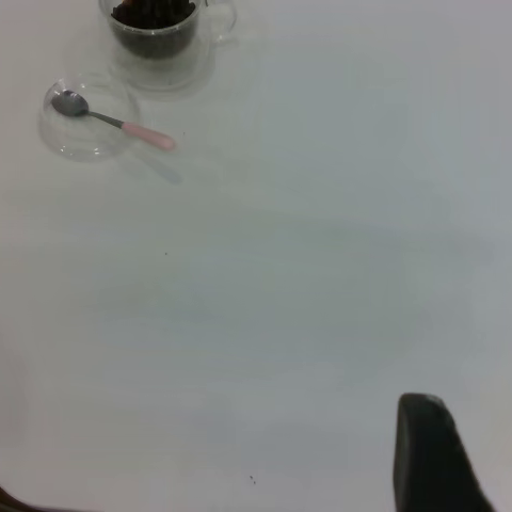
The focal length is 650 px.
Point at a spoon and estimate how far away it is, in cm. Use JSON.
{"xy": [69, 104], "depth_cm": 57.8}
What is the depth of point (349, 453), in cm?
45.3
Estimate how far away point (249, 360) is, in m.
0.48
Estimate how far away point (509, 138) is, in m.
0.59
